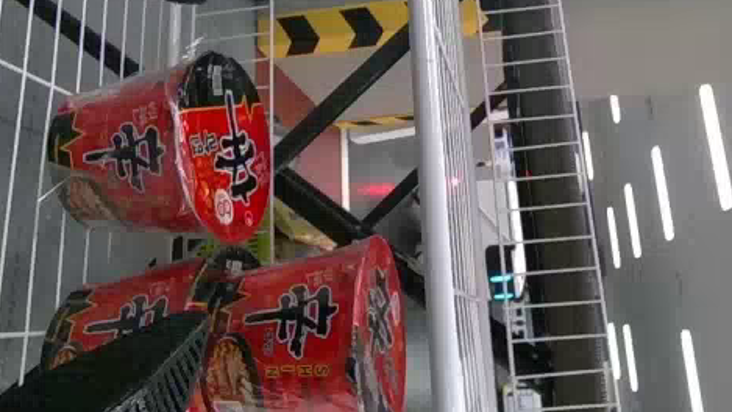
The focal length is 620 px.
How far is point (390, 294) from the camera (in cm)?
43.4
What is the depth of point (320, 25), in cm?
175.0
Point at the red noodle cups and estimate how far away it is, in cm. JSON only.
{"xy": [164, 145], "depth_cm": 37.7}
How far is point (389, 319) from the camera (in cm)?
42.2
